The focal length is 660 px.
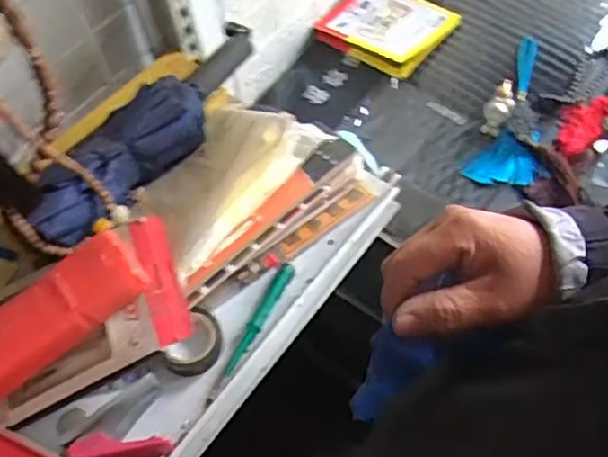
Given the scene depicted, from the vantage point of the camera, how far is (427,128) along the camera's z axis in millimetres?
1009

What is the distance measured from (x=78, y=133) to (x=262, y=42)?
42.3 cm

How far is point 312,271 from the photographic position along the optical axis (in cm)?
67.7

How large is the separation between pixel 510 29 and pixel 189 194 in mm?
648

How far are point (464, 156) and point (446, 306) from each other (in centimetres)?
60.4

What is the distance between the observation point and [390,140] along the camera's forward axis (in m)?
1.009

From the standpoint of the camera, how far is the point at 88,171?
64.0 cm

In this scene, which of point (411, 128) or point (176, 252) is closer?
point (176, 252)

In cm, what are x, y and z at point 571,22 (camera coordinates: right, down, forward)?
(41.6, -31.9, 101.4)

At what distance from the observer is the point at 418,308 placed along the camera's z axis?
40.2 centimetres

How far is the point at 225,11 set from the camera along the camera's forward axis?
957 mm

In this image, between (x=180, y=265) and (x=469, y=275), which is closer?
(x=469, y=275)

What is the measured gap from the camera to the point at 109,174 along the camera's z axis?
2.127 feet

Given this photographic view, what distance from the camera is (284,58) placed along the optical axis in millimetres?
1108

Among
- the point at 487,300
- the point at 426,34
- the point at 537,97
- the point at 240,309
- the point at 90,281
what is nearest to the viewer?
the point at 487,300

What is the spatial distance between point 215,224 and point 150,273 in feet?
0.239

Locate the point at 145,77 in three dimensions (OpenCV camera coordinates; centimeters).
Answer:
(-17.5, -16.7, 74.3)

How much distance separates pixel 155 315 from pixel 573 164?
64.2 cm

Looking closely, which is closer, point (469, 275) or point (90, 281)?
point (469, 275)

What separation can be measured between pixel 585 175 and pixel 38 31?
0.722m

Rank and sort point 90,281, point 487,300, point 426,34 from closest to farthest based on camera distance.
point 487,300 → point 90,281 → point 426,34

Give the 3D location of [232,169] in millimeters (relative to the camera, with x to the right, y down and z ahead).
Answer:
(-69, -57, 641)

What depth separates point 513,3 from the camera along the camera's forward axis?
105.3 centimetres
